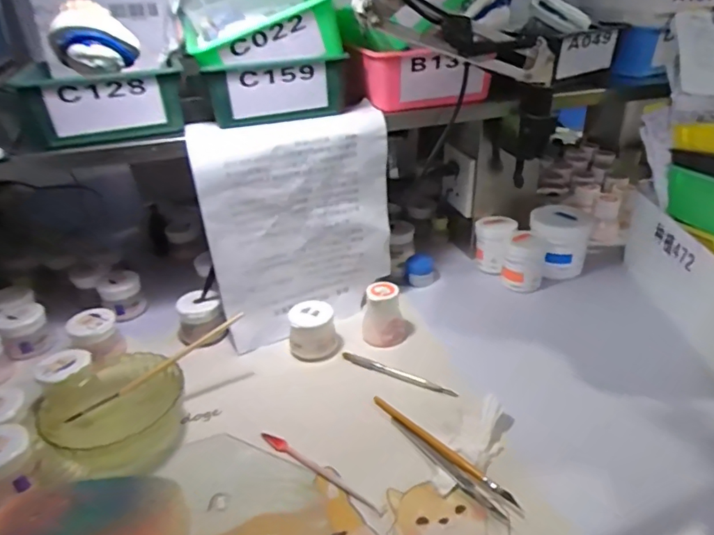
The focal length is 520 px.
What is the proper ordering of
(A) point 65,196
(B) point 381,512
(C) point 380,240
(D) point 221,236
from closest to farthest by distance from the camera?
(B) point 381,512, (D) point 221,236, (C) point 380,240, (A) point 65,196

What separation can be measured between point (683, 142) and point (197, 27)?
0.574 meters

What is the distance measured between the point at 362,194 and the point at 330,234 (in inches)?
2.42

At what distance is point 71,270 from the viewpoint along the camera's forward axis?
78.6 cm

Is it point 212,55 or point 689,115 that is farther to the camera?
point 689,115

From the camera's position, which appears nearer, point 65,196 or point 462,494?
point 462,494

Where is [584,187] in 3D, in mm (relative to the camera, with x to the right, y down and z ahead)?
(374, -131, 856)

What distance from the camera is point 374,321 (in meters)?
0.601

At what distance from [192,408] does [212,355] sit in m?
0.083

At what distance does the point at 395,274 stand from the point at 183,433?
34.6cm

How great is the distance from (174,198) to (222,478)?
1.776ft

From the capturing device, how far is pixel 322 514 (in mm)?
420

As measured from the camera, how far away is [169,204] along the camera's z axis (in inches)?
35.39

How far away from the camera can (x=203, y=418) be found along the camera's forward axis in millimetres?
524

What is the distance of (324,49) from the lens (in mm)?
534

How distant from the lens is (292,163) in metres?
0.569

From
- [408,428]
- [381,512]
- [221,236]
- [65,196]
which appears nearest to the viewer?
[381,512]

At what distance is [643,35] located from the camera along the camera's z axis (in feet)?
2.183

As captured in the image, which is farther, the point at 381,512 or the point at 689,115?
the point at 689,115

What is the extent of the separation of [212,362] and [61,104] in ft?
1.008

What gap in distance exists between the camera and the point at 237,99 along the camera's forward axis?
21.55 inches

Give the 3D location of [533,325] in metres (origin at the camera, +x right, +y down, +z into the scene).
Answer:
(0.216, 0.071, 0.637)

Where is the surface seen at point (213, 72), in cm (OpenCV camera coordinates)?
(-14.9, -20.3, 54.6)
